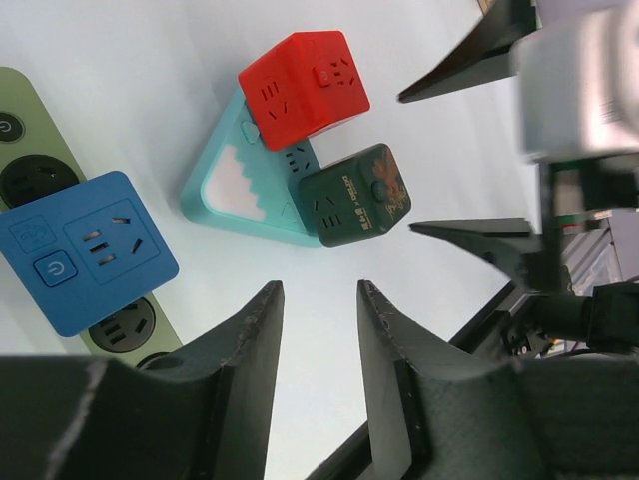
To grasp the red cube, the gripper must open about 3.1 inches.
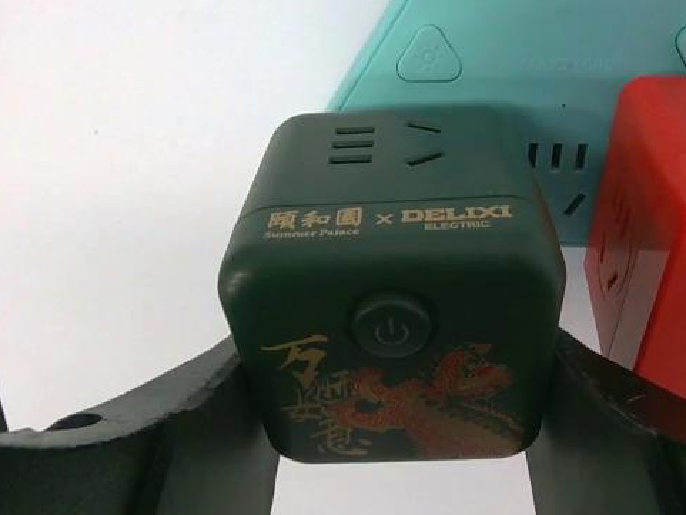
To grasp the dark green plastic cube adapter, the gripper must open about 2.2 inches.
